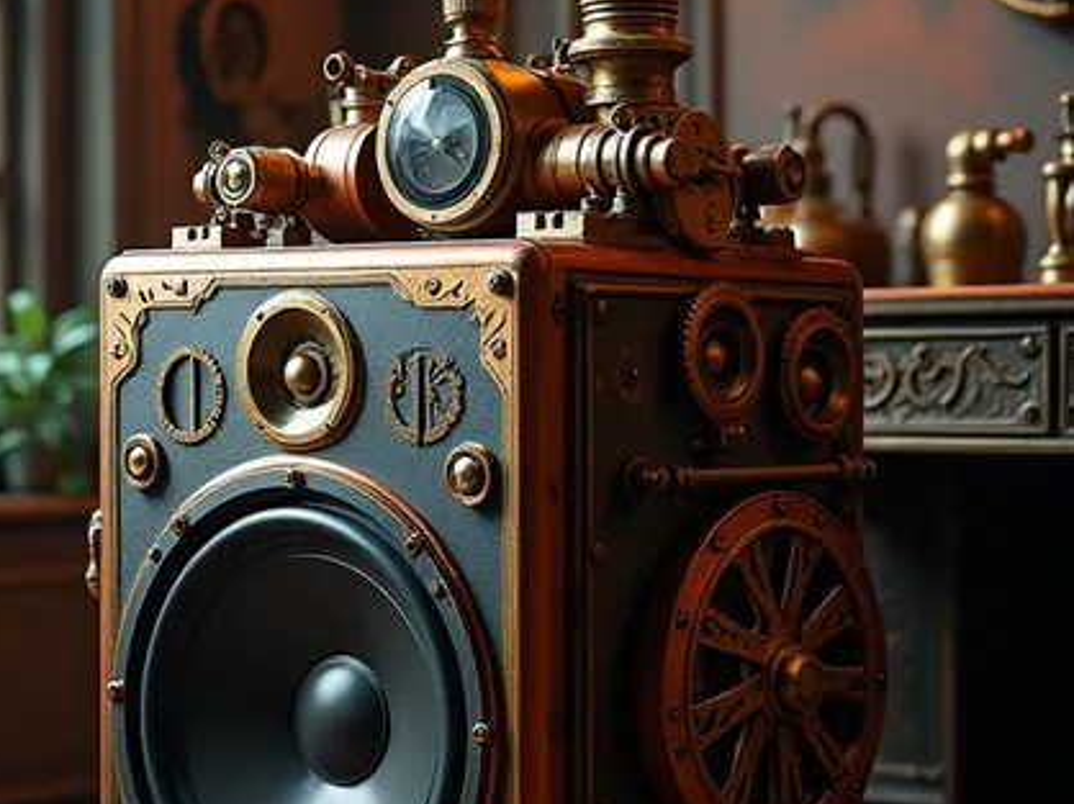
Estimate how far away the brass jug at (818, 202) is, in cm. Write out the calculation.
Endpoints: (841, 101), (866, 287)
True size ≈ 27.7 cm
Apparent size = √((866 − 841)² + (287 − 101)²) = 188 px
Focal length ≈ 2680 px
Depth = focal length × true size ÷ apparent size = 2680 × 27.7 ÷ 188 = 394.9 cm
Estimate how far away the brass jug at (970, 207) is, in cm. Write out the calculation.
Endpoints: (981, 127), (969, 286)
True size ≈ 21.9 cm
Apparent size = √((981 − 969)² + (286 − 127)²) = 159 px
Depth = focal length × true size ÷ apparent size = 2680 × 21.9 ÷ 159 = 369.1 cm
